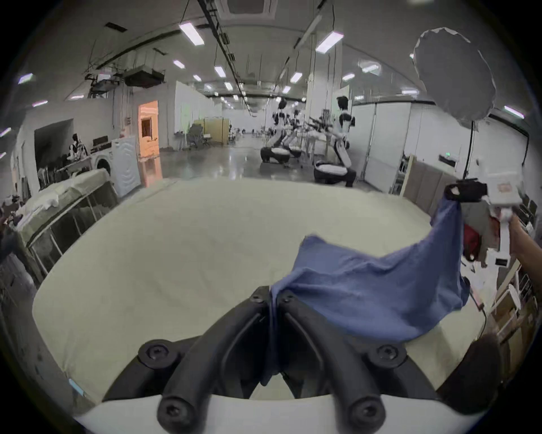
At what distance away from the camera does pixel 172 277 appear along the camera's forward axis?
12.75 inches

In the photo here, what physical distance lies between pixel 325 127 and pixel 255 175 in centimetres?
146.6

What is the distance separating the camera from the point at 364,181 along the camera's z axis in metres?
3.124

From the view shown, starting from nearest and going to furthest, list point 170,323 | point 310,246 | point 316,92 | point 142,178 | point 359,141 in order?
point 170,323, point 310,246, point 142,178, point 359,141, point 316,92

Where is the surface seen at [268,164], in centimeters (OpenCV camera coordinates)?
(-6.5, -126.4, 369.0)

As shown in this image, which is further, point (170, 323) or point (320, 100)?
point (320, 100)

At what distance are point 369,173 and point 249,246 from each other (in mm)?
3451

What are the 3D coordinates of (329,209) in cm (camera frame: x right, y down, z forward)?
(27.1, -3.7, 72.2)

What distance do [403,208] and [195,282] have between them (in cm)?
121.9

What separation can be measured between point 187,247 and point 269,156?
11.447 feet

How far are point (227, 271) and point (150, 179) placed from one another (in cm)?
318.8

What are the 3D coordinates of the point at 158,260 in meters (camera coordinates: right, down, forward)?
(-0.312, 0.117, 0.363)

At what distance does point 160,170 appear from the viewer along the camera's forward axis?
3105 mm

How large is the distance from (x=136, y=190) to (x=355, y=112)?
489.5 centimetres

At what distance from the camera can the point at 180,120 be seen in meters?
5.178

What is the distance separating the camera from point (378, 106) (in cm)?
228.1

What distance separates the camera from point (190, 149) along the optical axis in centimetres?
559.8

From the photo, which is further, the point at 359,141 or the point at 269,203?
the point at 359,141

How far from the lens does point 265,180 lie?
1.019m

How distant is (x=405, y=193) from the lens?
105.9 centimetres

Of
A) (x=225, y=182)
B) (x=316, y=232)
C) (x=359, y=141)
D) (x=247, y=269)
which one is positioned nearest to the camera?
(x=247, y=269)

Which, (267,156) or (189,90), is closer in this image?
(267,156)

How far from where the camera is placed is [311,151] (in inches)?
159.09
